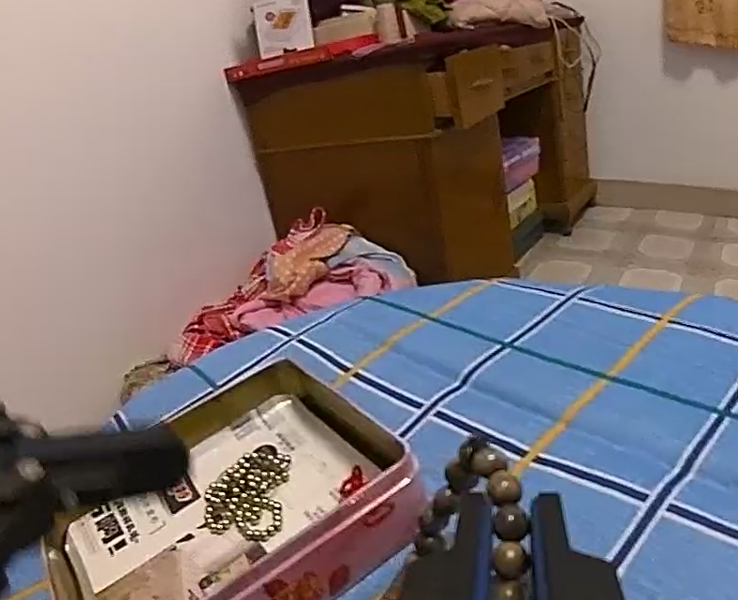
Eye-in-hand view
Q1. Need to know if the point at <639, 193> is further from the camera than the wooden desk at <416, 139>.
A1. yes

Q2. Guess how far the point at <466, 583> is from the lens. Tell me briefly.
A2. 3.2 inches from the camera.

Q3. What's the depth to the round table at <708, 439>? Tell me briefly.
A3. About 10.1 inches from the camera.

Q4. Can you tell how far the point at <52, 275> is from the camera? Tell me briefly.
A4. 44.0 inches or so.

Q5. What distance is the point at <396, 13> from the camera at? Tell me briefly.
A5. About 50.9 inches.

Q6. Estimate how far from the lens the point at <538, 174> is. Tell me briefly.
A6. The depth is 76.0 inches.

